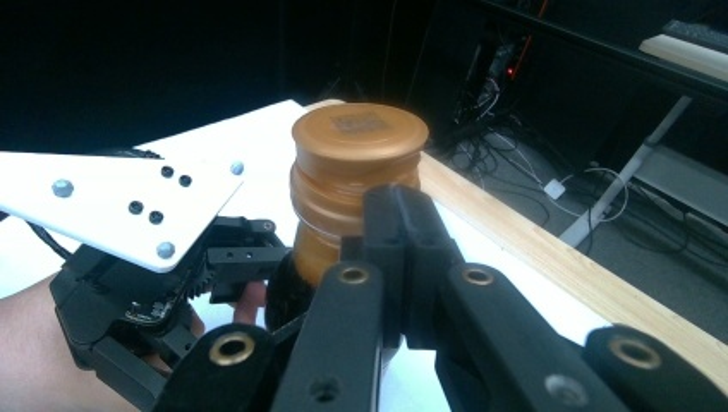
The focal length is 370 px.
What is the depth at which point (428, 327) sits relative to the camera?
0.082 m

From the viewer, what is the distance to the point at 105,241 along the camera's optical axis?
0.113m

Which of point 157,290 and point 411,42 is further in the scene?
point 411,42

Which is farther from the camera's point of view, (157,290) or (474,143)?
(474,143)

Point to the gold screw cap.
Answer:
(359, 172)

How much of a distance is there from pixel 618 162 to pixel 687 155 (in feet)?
0.688

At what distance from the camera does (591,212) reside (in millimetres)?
1527

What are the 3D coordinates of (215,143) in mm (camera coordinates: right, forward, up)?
(-196, 493, 82)

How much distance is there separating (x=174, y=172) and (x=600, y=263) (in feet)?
5.377

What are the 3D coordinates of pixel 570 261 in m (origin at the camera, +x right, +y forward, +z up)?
(0.251, 0.449, -0.068)

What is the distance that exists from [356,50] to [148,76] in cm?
77.1

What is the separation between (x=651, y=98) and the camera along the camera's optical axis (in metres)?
1.306

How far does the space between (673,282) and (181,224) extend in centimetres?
181.0

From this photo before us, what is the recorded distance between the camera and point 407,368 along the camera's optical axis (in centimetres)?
30.7

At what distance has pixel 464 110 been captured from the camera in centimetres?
180.8

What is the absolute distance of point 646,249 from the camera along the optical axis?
1523mm

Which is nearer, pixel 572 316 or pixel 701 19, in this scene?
pixel 572 316

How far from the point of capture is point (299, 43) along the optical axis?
50.23 inches
